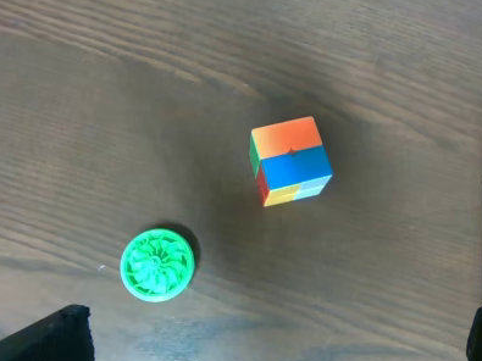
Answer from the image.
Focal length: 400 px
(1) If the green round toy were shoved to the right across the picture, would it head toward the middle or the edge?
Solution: The middle
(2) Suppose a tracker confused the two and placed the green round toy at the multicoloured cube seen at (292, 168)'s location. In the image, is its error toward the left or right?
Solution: Right
